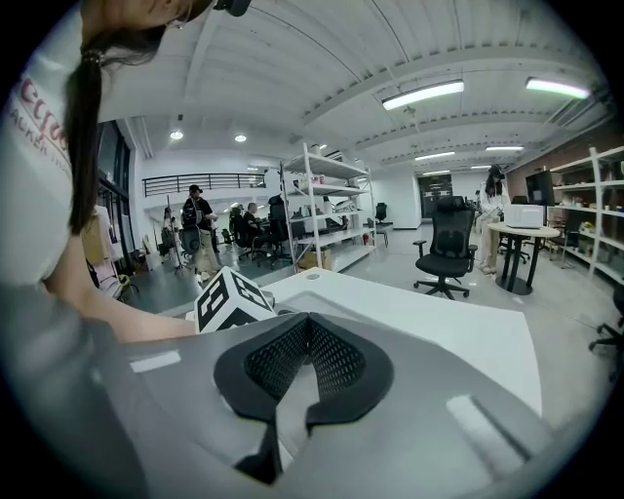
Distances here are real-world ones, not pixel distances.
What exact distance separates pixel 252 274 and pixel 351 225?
1.93 meters

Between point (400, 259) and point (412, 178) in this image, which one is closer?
point (400, 259)

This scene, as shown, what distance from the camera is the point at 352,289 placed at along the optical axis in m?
0.35

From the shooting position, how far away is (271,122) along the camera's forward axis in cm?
153.9

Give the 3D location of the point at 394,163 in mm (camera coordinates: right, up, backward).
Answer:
(2274, 2334, -3503)

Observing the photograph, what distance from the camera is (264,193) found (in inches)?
237.05

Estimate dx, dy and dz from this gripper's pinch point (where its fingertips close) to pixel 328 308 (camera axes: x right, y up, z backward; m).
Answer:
(0.035, -0.067, -0.163)

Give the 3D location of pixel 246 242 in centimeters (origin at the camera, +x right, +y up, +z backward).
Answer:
(-96.5, 5.8, -200.1)

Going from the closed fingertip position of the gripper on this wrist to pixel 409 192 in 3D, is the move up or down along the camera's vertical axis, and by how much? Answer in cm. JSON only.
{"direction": "up", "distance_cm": 174.8}

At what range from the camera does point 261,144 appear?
481.5cm

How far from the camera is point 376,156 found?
3413 mm

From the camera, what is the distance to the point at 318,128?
6.370ft

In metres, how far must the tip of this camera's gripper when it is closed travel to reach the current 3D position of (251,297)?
0.05

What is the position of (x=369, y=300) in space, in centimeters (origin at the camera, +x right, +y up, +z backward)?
(11.6, -11.4, -28.5)

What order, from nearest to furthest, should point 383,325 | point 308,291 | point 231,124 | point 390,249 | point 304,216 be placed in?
point 383,325 → point 308,291 → point 304,216 → point 390,249 → point 231,124

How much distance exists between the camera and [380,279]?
1600 mm

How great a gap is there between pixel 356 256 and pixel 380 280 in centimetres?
57.4

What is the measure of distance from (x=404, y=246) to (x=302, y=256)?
7.296 feet

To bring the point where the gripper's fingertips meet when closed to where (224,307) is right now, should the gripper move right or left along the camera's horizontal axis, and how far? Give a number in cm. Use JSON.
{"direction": "left", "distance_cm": 6.0}

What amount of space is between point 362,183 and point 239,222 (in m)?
3.90

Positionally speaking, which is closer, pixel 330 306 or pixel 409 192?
pixel 330 306

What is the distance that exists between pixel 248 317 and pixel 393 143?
388.0 cm

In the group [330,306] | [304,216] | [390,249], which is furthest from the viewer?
[390,249]

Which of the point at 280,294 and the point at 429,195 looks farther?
the point at 429,195

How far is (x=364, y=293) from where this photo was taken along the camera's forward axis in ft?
1.05

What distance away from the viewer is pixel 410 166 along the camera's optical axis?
12.347 feet

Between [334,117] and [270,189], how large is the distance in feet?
16.11
